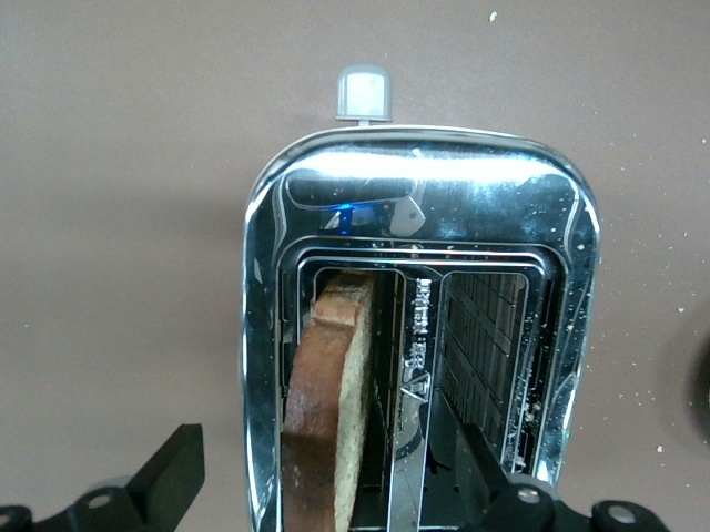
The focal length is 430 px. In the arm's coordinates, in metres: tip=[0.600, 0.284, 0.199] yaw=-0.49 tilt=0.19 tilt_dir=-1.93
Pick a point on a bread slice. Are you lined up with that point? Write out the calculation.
Bread slice: at (328, 387)
Spot straight below the gripper: (331, 433)
Gap right in the picture ≈ 0.001 m
Gap up in the picture ≈ 0.029 m
Picture right, in the arm's axes = (cos(yaw), sin(yaw)) = (cos(-0.49), sin(-0.49)) = (0.882, -0.471)
Picture up, in the arm's axes = (-sin(yaw), cos(yaw)) = (0.471, 0.882)
Move = gap right × picture right + gap up × picture up = 0.001 × (0.882, -0.471) + 0.029 × (0.471, 0.882) = (0.015, 0.025) m
Goal = tip + move = (0.600, 0.284) + (0.015, 0.025) = (0.615, 0.309) m
Distance to move = √(0.015² + 0.025²) = 0.029 m
Lined up (within 0.02 m)? 0.029 ≥ 0.02, so no
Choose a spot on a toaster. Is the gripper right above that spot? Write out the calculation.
Toaster: at (472, 224)
Spot straight below the gripper: (331, 433)
Gap right in the picture ≈ 0.058 m
Gap up in the picture ≈ 0.075 m
Picture right, in the arm's axes = (cos(yaw), sin(yaw)) = (cos(-0.49), sin(-0.49)) = (0.882, -0.471)
Picture up, in the arm's axes = (-sin(yaw), cos(yaw)) = (0.471, 0.882)
Move = gap right × picture right + gap up × picture up = 0.058 × (0.882, -0.471) + 0.075 × (0.471, 0.882) = (0.086, 0.039) m
Goal = tip + move = (0.600, 0.284) + (0.086, 0.039) = (0.686, 0.323) m
Distance to move = √(0.086² + 0.039²) = 0.094 m
Lined up (within 0.02 m)? 0.094 ≥ 0.02, so no
